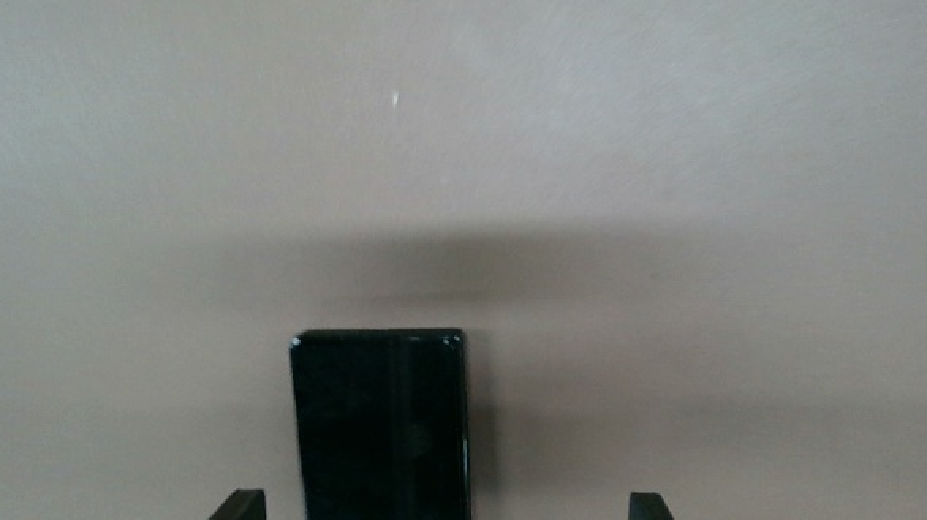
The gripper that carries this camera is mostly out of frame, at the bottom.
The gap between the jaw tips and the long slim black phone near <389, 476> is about 82 millimeters.
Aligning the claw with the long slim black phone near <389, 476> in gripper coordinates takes 28 millimeters to the left and 23 millimeters down.
